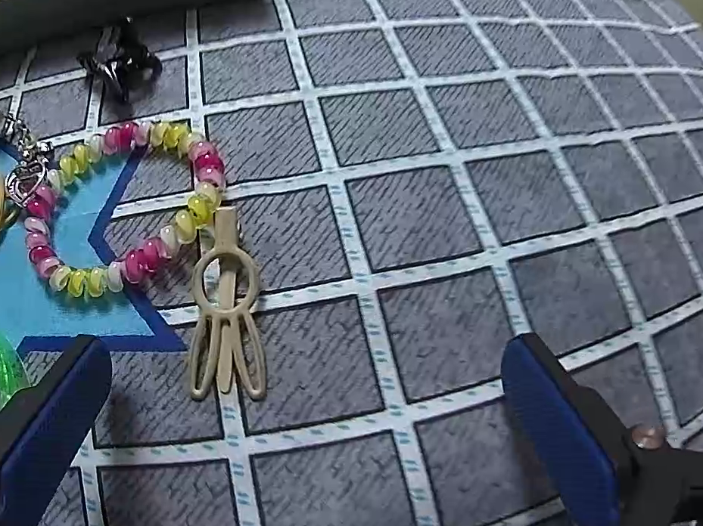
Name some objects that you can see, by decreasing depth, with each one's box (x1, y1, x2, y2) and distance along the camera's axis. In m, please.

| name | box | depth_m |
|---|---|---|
| black hair claw clip | [78, 17, 162, 106] | 0.176 |
| pink yellow beaded bracelet | [24, 122, 226, 299] | 0.129 |
| beige hair clip | [188, 206, 267, 401] | 0.121 |

